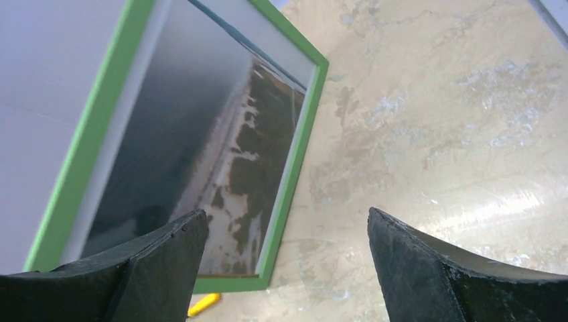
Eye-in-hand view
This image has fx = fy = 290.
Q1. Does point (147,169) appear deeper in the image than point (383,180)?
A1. no

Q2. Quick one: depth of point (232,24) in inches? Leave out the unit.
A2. 16.0

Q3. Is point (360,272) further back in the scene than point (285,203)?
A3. no

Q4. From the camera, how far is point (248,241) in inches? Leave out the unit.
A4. 18.5

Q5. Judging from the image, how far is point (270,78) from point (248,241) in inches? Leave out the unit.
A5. 10.5

